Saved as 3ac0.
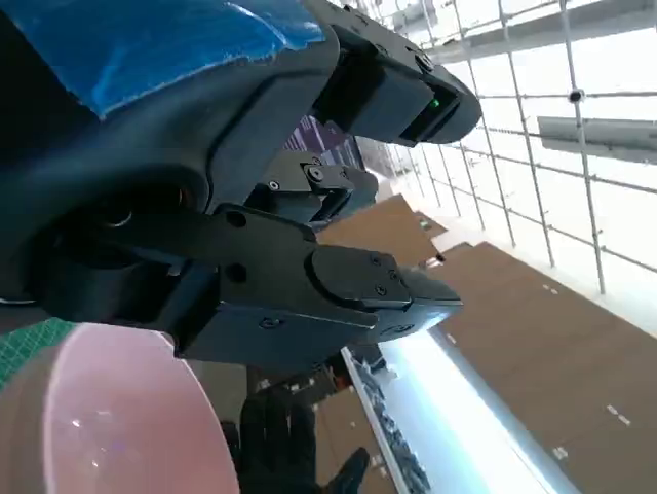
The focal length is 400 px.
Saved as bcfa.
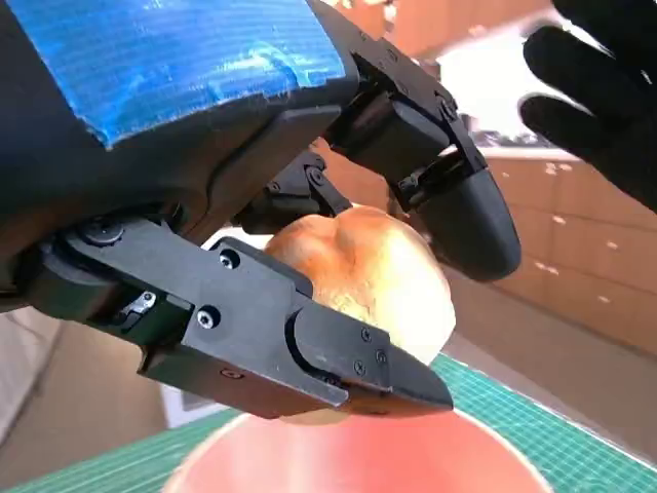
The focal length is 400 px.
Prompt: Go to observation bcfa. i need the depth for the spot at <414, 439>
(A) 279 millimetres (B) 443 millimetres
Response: A

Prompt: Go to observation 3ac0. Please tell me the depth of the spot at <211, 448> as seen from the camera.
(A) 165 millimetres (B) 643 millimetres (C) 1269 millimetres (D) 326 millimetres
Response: D

